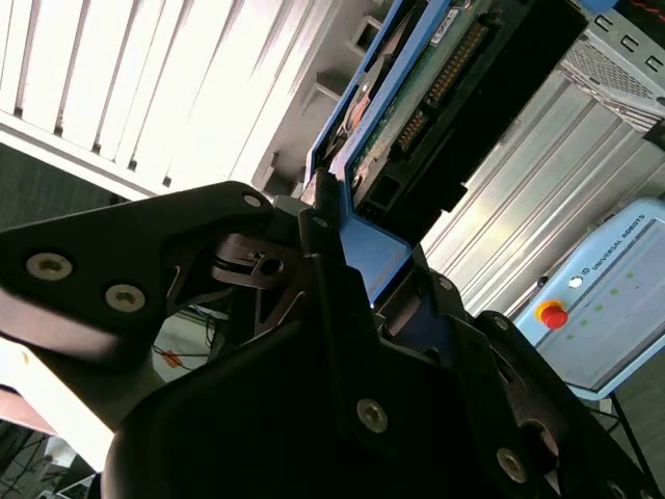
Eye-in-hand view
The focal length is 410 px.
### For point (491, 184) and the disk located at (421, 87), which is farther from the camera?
point (491, 184)

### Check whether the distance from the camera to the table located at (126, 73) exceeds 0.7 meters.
No.

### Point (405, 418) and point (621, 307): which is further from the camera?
point (621, 307)

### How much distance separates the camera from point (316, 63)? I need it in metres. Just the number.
0.398

